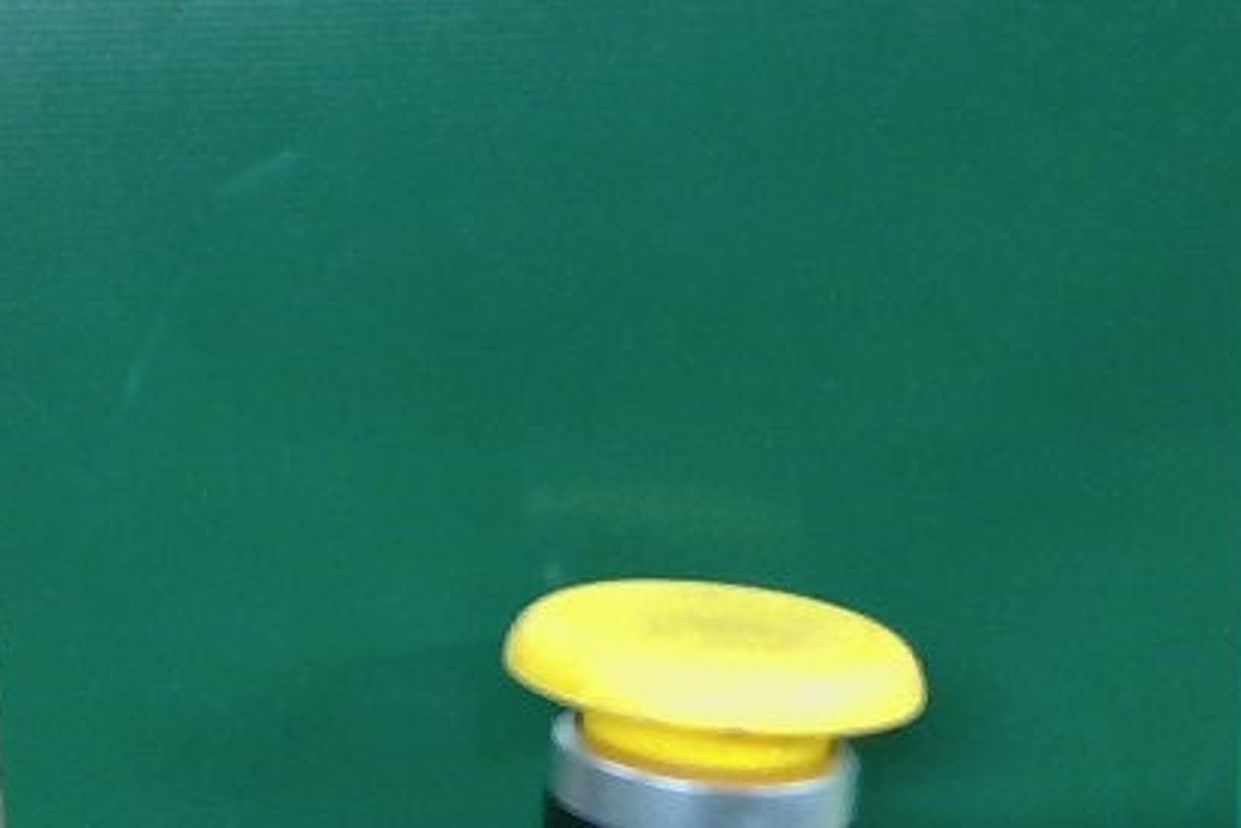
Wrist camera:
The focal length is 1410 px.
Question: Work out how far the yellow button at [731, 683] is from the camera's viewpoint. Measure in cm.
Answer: Roughly 13.9 cm

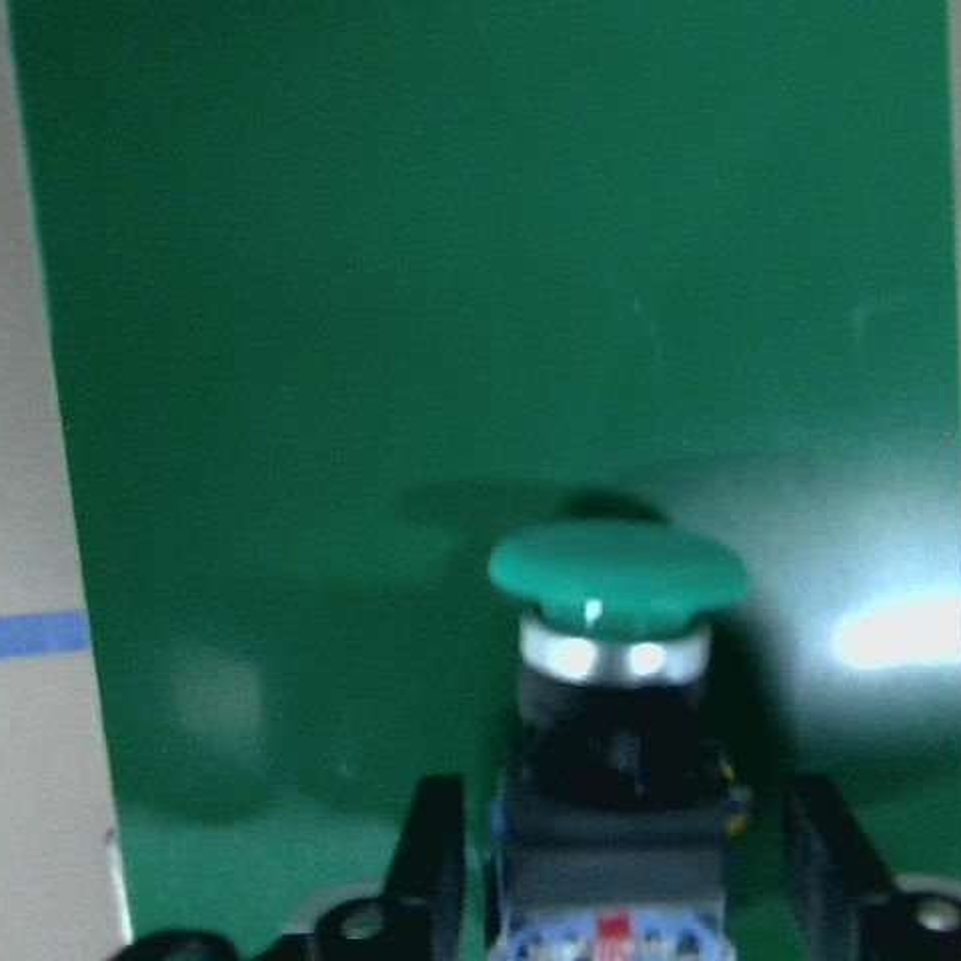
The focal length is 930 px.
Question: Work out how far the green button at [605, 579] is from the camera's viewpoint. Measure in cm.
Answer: Roughly 14.0 cm

